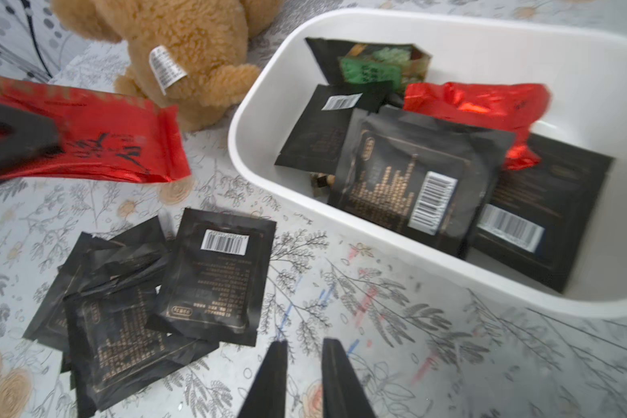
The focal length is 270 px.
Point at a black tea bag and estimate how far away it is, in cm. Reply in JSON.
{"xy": [212, 289], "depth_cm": 20.5}
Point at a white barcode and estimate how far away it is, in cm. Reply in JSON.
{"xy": [432, 202], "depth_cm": 16.9}
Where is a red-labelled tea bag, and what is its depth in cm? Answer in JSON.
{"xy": [497, 106], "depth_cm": 17.0}
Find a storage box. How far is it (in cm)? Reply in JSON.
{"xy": [623, 93], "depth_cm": 16.0}
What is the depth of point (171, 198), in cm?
26.8
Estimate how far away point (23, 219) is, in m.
0.302
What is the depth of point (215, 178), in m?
0.265
